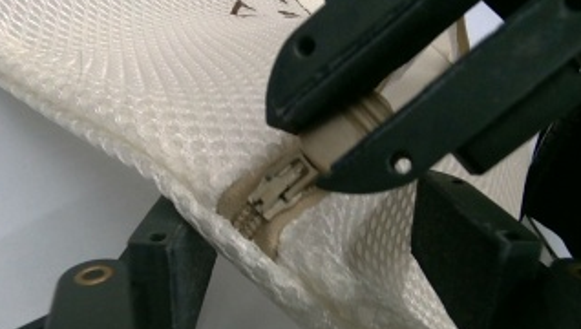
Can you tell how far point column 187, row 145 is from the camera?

Maybe 0.072 m.

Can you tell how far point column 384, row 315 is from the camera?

Maybe 0.069 m.

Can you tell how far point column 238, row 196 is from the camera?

Maybe 0.068 m.

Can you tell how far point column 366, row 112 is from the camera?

Maybe 0.062 m.

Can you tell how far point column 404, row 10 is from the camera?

Maybe 0.054 m.

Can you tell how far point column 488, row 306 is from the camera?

Maybe 0.065 m.

